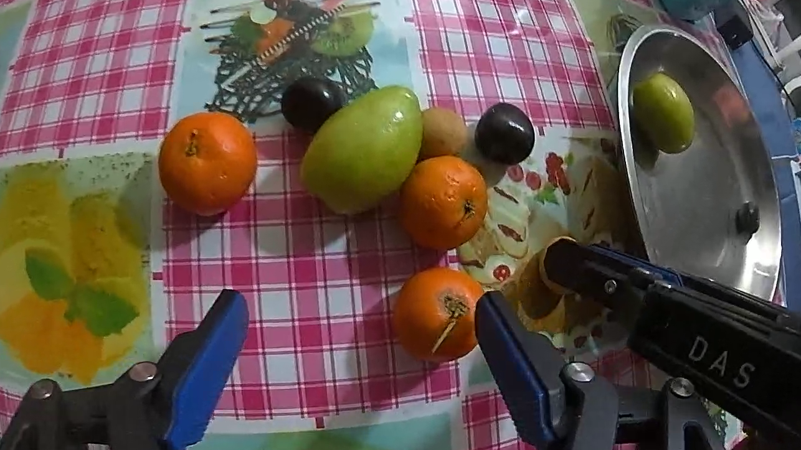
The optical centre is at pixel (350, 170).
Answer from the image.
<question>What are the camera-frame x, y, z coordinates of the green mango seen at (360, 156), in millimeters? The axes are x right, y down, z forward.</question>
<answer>(1, -12, 130)</answer>
